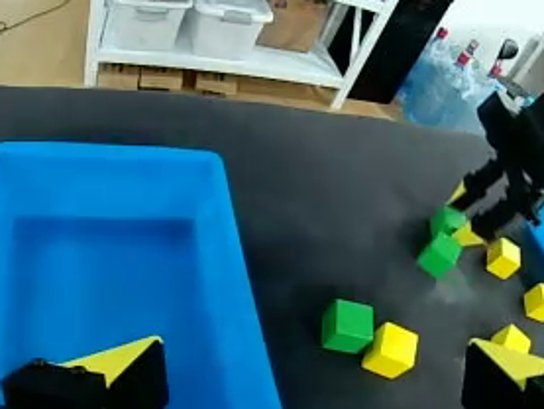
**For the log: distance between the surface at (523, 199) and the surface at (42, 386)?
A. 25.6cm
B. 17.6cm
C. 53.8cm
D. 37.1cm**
D. 37.1cm

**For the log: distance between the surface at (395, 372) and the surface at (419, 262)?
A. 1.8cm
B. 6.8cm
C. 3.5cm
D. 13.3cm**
D. 13.3cm

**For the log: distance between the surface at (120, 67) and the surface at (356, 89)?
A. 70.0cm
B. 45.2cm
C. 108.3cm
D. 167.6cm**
C. 108.3cm

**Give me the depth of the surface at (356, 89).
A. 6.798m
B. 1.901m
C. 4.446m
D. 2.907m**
B. 1.901m

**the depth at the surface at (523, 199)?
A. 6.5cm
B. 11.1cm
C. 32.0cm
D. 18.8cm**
C. 32.0cm

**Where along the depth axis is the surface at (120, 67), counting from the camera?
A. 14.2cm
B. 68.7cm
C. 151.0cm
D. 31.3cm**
C. 151.0cm

